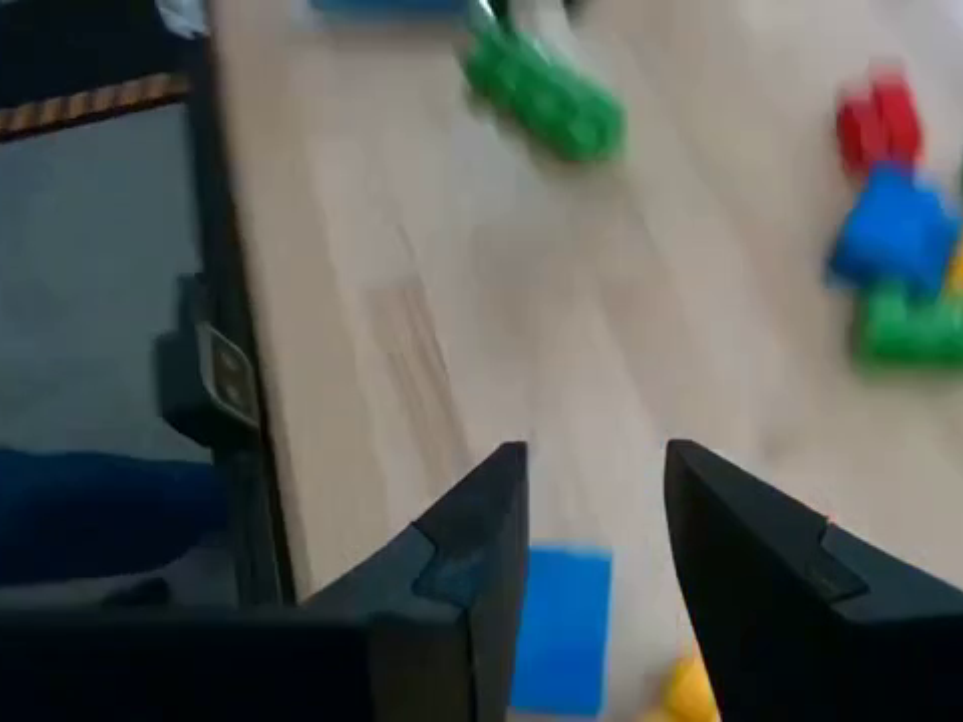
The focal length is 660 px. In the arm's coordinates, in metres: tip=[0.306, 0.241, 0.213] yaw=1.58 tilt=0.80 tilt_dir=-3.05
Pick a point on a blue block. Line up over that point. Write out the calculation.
Blue block: at (560, 622)
Spot straight below the gripper: (605, 591)
Error right in the image ≈ -0.018 m
Error up in the image ≈ -0.013 m
Image right, in the arm's axes = (cos(yaw), sin(yaw)) = (cos(1.58), sin(1.58)) = (-0.009, 1.000)
Image up, in the arm's axes = (-sin(yaw), cos(yaw)) = (-1.000, -0.009)
Move = error right × image right + error up × image up = -0.018 × (-0.009, 1.000) + (-0.013) × (-1.000, -0.009) = (0.013, -0.018) m
New position = tip + move = (0.306, 0.241) + (0.013, -0.018) = (0.319, 0.223) m
Length of the move = √(0.013² + (-0.018)²) = 0.022 m
Lined up to begin with (within 0.02 m)? 0.022 ≥ 0.02, so no
